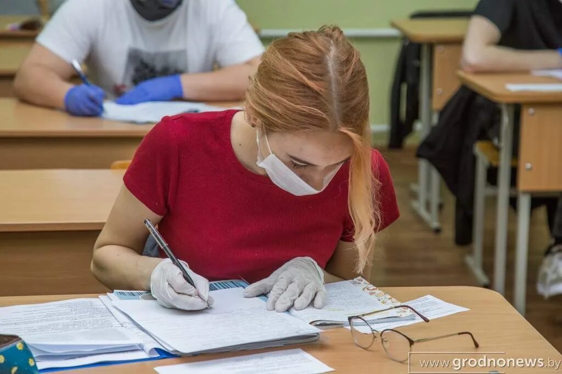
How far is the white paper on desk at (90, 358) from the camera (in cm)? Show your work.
Endpoints: (36, 365), (158, 354)
True span: about 21.3 cm
Apparent span = sqrt((158 - 36)^2 + (365 - 354)^2) = 122 px
Focal length: about 1320 px
Depth = focal length * true span / apparent span = 1320 * 21.3 / 122 = 230.5 cm
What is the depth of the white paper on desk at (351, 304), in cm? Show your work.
Endpoints: (290, 313), (399, 302)
True span: about 20.9 cm
Apparent span = sqrt((399 - 290)^2 + (313 - 302)^2) = 110 px
Depth = focal length * true span / apparent span = 1320 * 20.9 / 110 = 250.8 cm
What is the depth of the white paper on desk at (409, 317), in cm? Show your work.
Endpoints: (373, 330), (465, 307)
True span: about 18.3 cm
Apparent span = sqrt((465 - 373)^2 + (330 - 307)^2) = 95 px
Depth = focal length * true span / apparent span = 1320 * 18.3 / 95 = 254.3 cm
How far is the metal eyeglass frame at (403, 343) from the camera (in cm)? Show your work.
Endpoints: (348, 317), (479, 346)
True span: about 24.3 cm
Apparent span = sqrt((479 - 348)^2 + (346 - 317)^2) = 134 px
Depth = focal length * true span / apparent span = 1320 * 24.3 / 134 = 239.4 cm
